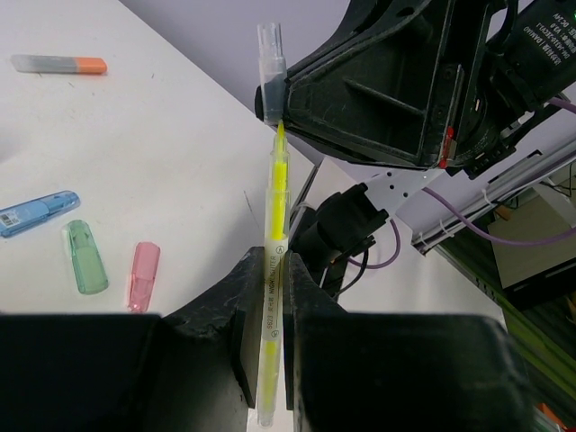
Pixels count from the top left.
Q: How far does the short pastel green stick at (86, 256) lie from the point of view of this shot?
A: 36.5 cm
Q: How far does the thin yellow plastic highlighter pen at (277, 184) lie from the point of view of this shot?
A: 12.8 cm
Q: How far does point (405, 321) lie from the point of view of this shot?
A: 3.4 cm
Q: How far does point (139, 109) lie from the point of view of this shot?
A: 54.2 cm
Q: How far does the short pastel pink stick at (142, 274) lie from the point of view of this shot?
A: 39.0 cm
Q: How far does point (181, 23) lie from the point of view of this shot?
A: 70.0 cm
